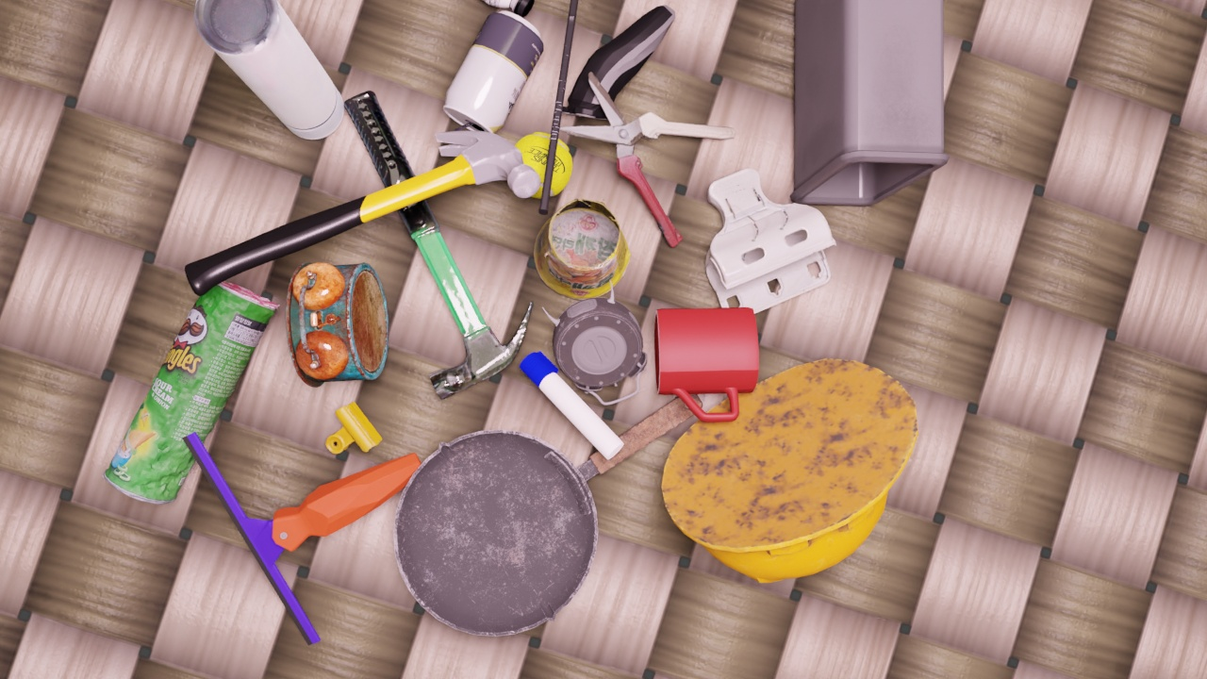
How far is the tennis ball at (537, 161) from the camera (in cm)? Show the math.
Opposite edges: (537, 131), (558, 194)
True size across the view ≈ 6.7 cm
Size in pixels = √((558 - 537)² + (194 - 131)²) = 66 px
Focal length ≈ 870 px
Distance = focal length × true size / size in pixels = 870 × 6.7 / 66 = 88.3 cm
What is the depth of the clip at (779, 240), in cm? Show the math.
Opposite edges: (756, 171), (756, 312)
True size across the view ≈ 14.6 cm
Size in pixels = 312 - 171 = 141 px
Distance = focal length × true size / size in pixels = 870 × 14.6 / 141 = 90.1 cm
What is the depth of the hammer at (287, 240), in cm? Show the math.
Opposite edges: (185, 271), (533, 168)
True size across the view ≈ 34.0 cm
Size in pixels = √((533 - 185)² + (271 - 168)²) = 363 px
Distance = focal length × true size / size in pixels = 870 × 34.0 / 363 = 81.5 cm
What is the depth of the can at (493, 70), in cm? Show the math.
Opposite edges: (523, 17), (465, 126)
True size across the view ≈ 12.6 cm
Size in pixels = √((523 - 465)² + (126 - 17)²) = 123 px
Distance = focal length × true size / size in pixels = 870 × 12.6 / 123 = 89.1 cm
